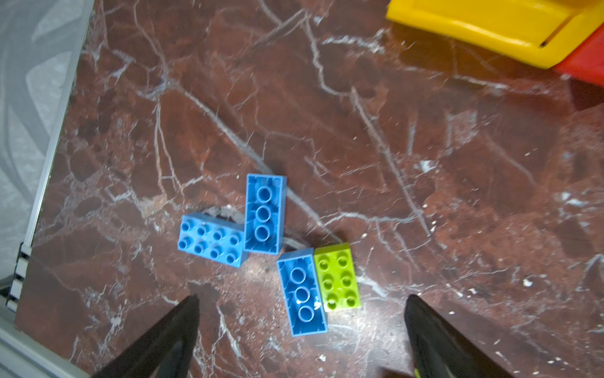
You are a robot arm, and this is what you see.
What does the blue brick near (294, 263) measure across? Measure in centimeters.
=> 3 cm wide.
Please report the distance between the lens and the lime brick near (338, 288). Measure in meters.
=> It's 0.18 m away.
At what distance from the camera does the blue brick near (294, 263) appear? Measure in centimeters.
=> I'd say 19 cm.
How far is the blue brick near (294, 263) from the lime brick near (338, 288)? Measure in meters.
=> It's about 0.04 m.
